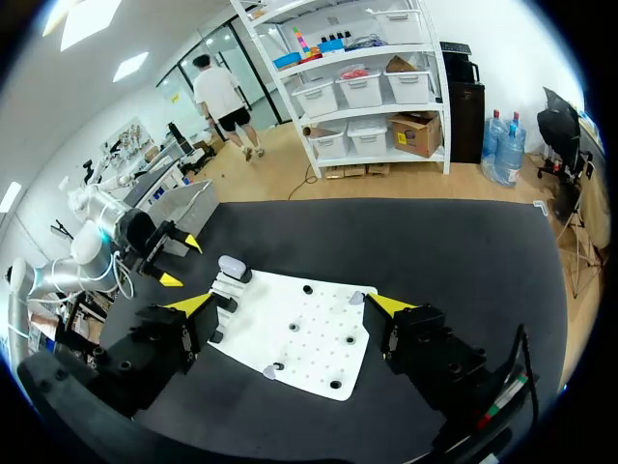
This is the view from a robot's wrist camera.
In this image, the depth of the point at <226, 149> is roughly 362.1 cm.
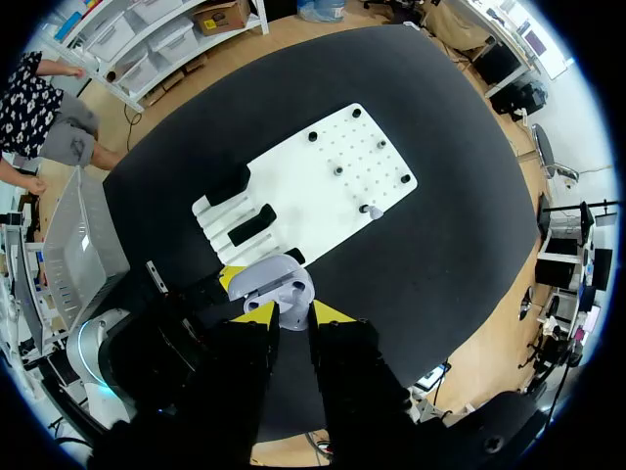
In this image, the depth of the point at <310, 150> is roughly 26.9 cm.
